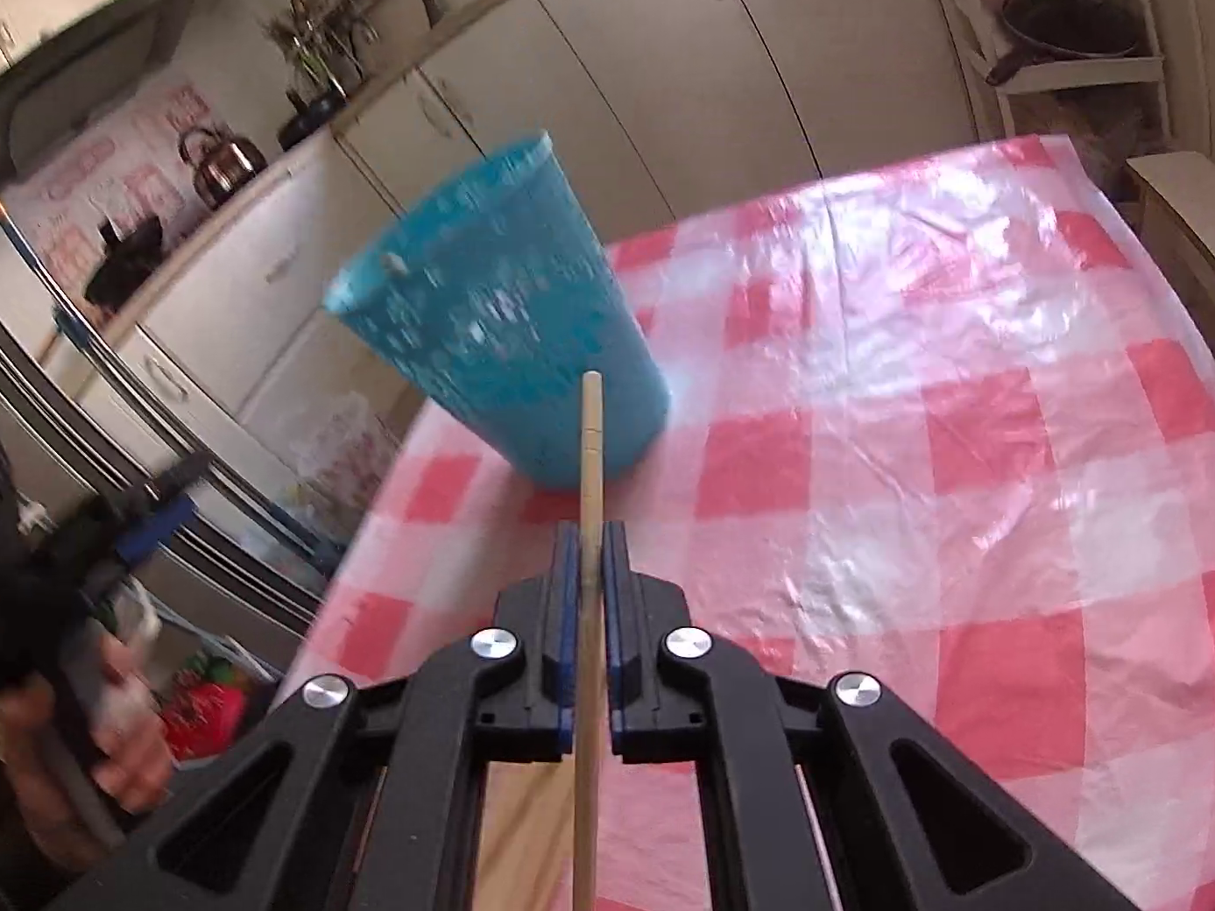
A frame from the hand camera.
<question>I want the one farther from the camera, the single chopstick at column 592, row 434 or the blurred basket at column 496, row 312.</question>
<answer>The blurred basket is farther.</answer>
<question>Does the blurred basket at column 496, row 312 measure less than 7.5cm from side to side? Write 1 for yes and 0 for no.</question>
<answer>0</answer>
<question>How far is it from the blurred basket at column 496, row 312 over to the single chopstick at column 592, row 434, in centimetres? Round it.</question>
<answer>Straight line: 9cm.</answer>
